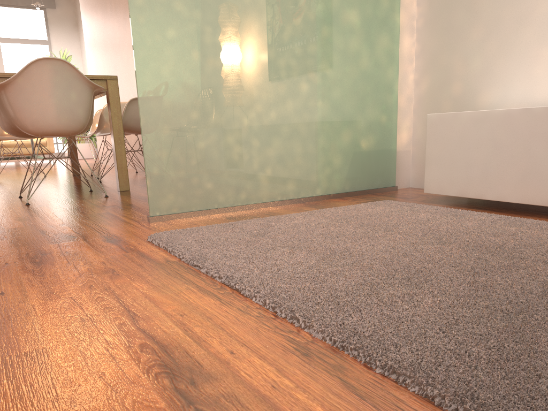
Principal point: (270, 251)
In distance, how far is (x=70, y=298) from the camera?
1.18 meters

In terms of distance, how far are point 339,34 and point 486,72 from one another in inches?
32.0

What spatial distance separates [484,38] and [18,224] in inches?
100

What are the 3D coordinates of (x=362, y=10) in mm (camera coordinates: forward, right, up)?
(2576, 503, 1311)

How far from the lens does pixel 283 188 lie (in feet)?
8.29

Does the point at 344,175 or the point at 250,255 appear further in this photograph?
the point at 344,175

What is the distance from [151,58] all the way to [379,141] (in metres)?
1.41

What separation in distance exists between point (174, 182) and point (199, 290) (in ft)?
3.69

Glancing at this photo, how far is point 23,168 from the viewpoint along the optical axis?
6950 millimetres

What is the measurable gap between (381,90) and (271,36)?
0.78 m

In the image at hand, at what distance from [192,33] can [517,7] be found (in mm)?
1595

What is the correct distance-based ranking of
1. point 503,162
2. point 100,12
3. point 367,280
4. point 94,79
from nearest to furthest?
point 367,280 → point 503,162 → point 94,79 → point 100,12

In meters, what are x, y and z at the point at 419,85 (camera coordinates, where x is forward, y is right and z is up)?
(2.90, 0.92, 1.02)

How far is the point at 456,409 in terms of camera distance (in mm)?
644

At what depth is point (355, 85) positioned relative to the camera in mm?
2648

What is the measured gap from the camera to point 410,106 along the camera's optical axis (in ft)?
9.70

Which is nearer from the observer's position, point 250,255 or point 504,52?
point 250,255

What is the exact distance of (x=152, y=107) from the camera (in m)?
2.09

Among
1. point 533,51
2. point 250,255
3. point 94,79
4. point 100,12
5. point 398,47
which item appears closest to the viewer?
point 250,255

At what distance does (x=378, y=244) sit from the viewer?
4.96ft

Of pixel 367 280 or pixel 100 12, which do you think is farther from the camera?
pixel 100 12

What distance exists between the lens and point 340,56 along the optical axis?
2.56m

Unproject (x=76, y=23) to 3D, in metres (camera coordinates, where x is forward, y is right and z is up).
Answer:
(10.42, -4.28, 5.03)
